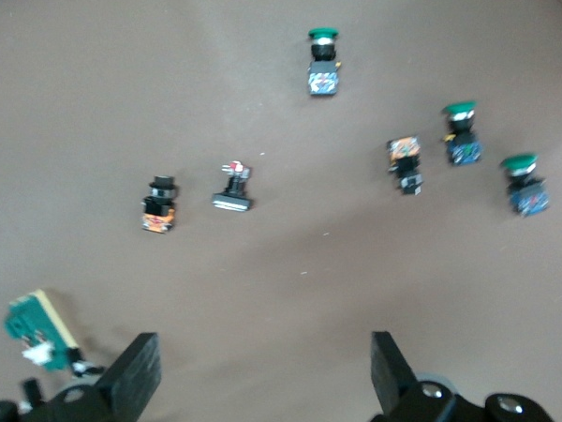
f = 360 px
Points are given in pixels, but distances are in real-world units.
The distance separating the spot at x=356, y=296 and the spot at x=55, y=136 is roughly 49.3 cm.
In camera coordinates, the spot at x=313, y=97 has a depth of 48.6 cm.
The scene depth at the spot at x=206, y=148 is 50.9 cm.
The spot at x=441, y=347 sits 55.1 cm from the camera.
From the look of it, the spot at x=157, y=105 is 50.1 cm from the camera.
